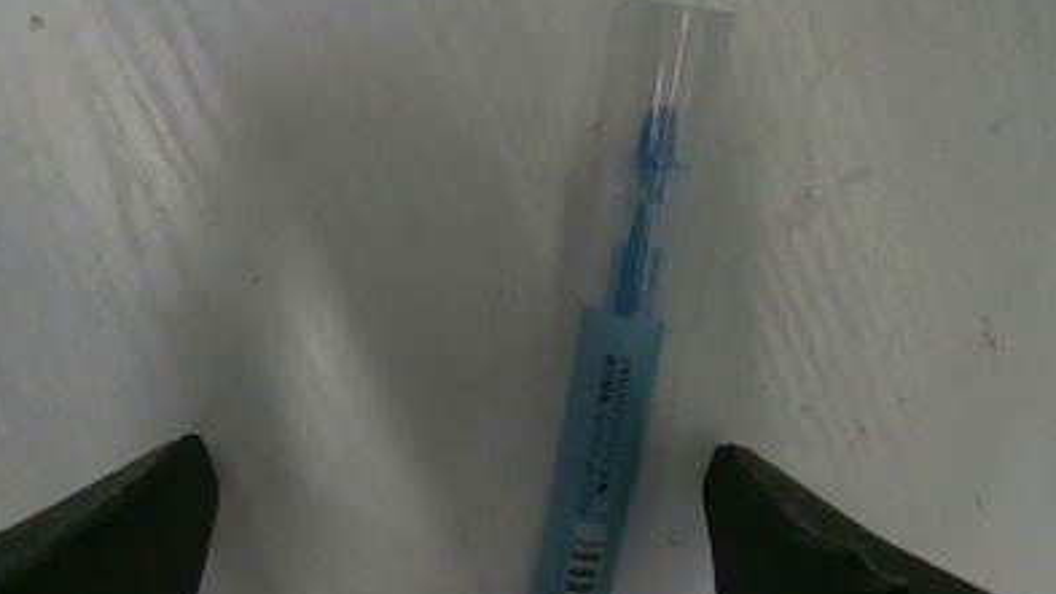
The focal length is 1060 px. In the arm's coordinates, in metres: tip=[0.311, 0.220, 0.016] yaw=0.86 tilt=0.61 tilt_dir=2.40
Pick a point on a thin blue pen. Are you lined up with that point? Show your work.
Thin blue pen: pixel (603, 495)
Where the gripper would land, going straight down: (456, 461)
Offset right in the image ≈ 0.020 m
Offset up in the image ≈ -0.002 m
Image right, in the arm's axes = (cos(yaw), sin(yaw)) = (cos(0.86), sin(0.86)) = (0.652, 0.758)
Image up, in the arm's axes = (-sin(yaw), cos(yaw)) = (-0.758, 0.652)
Move = offset right · image right + offset up · image up = 0.020 · (0.652, 0.758) + (-0.002) · (-0.758, 0.652) = (0.015, 0.014) m
Goal = tip + move = (0.311, 0.220) + (0.015, 0.014) = (0.326, 0.234) m
Length of the move = √(0.015² + 0.014²) = 0.021 m
Lined up (within 0.02 m)? 0.021 ≥ 0.02, so no
